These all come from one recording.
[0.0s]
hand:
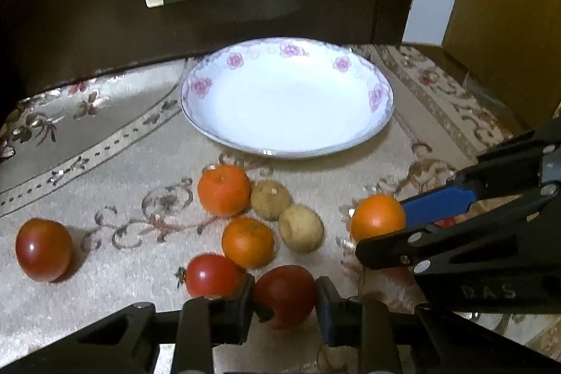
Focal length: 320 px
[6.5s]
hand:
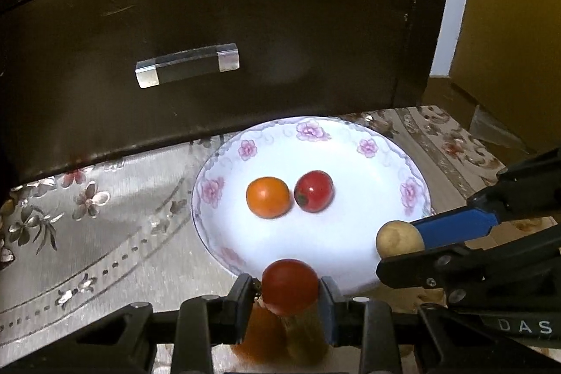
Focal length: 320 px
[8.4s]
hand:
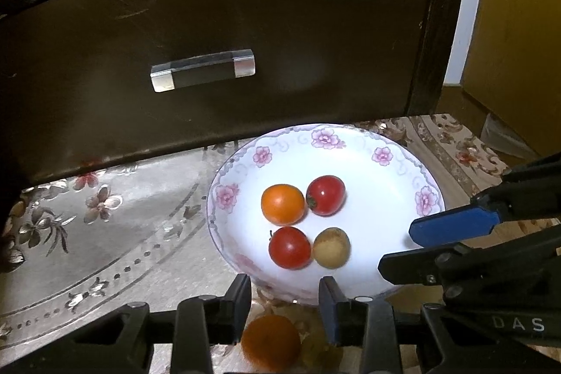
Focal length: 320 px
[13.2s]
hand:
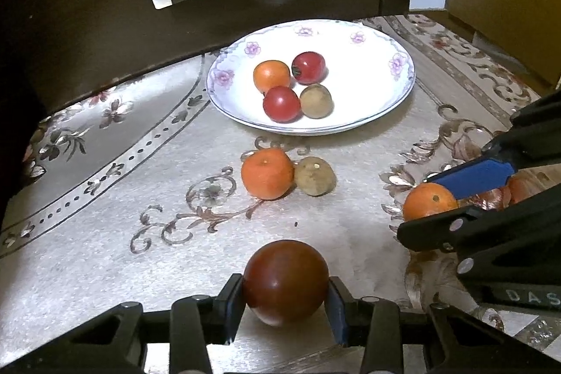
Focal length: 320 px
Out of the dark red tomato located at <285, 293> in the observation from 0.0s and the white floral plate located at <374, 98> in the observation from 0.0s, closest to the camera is the dark red tomato.
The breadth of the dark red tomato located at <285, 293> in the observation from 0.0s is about 1 inch.
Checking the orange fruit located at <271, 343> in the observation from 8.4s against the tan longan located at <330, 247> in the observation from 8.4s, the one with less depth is the orange fruit.
